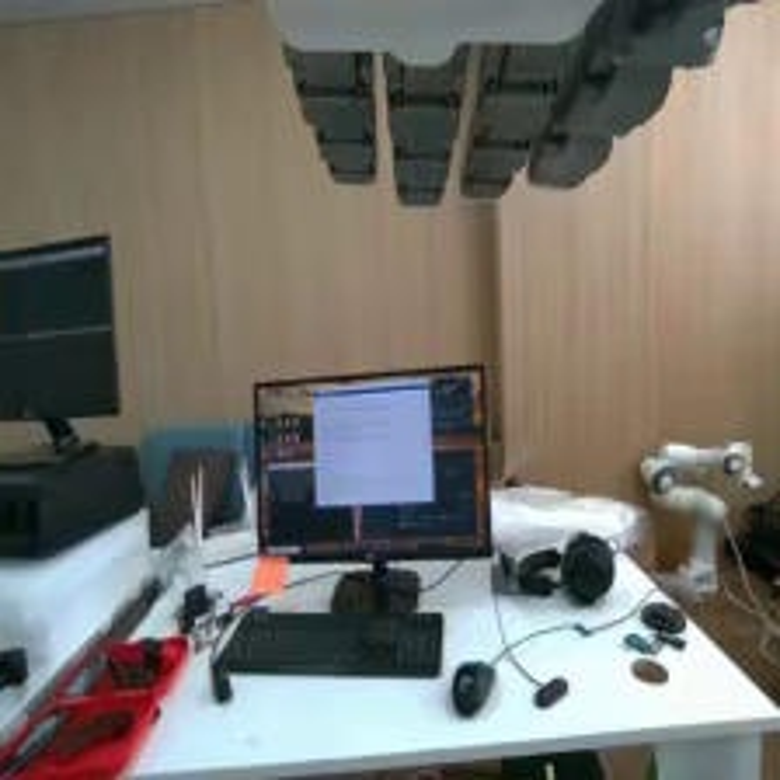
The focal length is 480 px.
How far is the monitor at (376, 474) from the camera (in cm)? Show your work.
Actual size: about 52.4 cm
Endpoints: (258, 482), (484, 467)
Apparent size = sqrt((484 - 258)^2 + (482 - 467)^2) = 226 px
Distance = focal length * actual size / apparent size = 480 * 52.4 / 226 = 111.3 cm
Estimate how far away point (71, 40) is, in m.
2.801
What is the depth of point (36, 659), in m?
0.980
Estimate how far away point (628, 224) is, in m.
2.596
